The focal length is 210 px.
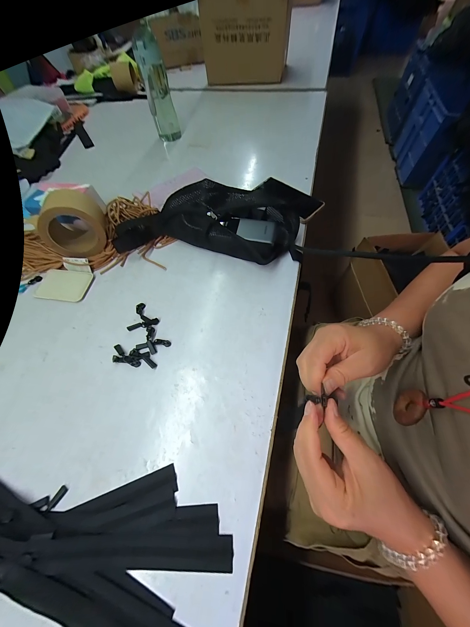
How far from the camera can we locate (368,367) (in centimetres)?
22.4

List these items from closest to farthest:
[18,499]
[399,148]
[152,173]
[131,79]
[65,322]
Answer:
[18,499]
[65,322]
[152,173]
[131,79]
[399,148]

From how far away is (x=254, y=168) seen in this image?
1.918 ft

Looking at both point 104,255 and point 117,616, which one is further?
point 104,255

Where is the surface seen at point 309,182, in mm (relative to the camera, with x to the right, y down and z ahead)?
(511, -896, 1450)

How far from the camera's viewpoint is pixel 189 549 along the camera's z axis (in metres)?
0.239

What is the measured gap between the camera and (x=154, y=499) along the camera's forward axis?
0.855 ft

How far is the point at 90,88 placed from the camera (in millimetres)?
812

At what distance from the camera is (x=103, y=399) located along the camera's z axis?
1.053 feet

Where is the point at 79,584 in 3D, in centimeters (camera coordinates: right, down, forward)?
(-16.7, 29.1, 22.8)

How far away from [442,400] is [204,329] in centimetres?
29.8

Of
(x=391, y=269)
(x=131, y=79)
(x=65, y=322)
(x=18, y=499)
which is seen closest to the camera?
(x=18, y=499)

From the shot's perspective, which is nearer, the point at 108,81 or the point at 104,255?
the point at 104,255

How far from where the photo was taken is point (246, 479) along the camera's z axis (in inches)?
10.53

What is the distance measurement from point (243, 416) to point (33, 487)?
285 millimetres

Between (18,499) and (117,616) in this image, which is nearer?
(117,616)

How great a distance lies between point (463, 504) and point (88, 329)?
0.495 m

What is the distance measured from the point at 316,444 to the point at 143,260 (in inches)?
16.95

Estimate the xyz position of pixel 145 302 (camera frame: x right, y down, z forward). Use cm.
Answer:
(-16.7, -2.1, 39.6)

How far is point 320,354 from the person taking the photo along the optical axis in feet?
0.734

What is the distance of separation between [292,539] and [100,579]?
263mm

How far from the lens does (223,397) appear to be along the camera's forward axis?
313mm
